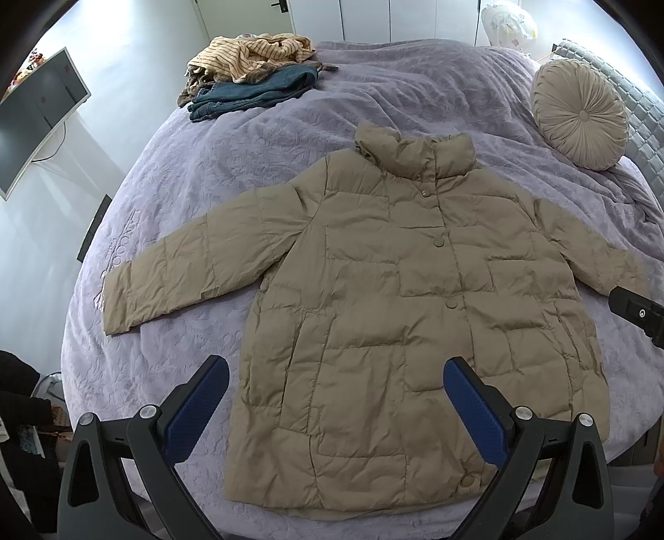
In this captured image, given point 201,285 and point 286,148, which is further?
point 286,148

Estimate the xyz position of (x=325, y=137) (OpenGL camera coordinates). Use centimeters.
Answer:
(-1.7, 29.6, -45.8)

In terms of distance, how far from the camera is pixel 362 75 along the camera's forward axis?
59.5cm

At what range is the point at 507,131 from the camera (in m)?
0.508

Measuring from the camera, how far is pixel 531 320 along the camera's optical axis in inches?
10.92

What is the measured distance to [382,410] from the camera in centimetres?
25.3

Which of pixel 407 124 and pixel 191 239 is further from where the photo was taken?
pixel 407 124

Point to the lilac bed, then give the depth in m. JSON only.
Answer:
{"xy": [257, 137], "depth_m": 0.471}

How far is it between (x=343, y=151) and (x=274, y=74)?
2.099ft

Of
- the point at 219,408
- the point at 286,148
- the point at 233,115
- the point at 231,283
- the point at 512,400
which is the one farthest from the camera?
the point at 233,115

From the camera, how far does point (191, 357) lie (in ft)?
1.094

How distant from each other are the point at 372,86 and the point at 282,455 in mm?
785

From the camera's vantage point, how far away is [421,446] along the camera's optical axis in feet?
0.741

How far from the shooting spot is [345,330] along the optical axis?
305 millimetres

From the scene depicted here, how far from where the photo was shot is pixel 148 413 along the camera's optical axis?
0.063 metres

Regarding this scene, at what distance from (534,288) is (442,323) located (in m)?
0.175

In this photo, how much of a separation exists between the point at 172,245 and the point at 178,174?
266mm

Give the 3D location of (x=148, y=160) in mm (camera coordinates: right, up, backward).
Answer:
(-556, 370, -556)
